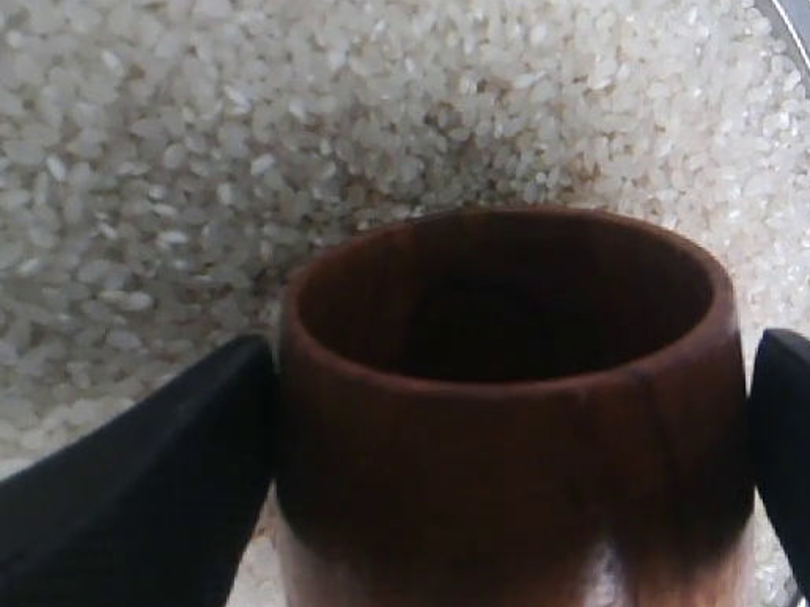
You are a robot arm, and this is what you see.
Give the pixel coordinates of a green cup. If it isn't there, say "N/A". N/A
Report the distance the rice at pixel (316, 62) lies ahead of the fingertips along the gripper's heading. (in inches)
If it isn't there, say "N/A". 1 in
Can you see the cup? Return a boolean. True
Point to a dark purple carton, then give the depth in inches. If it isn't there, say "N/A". N/A
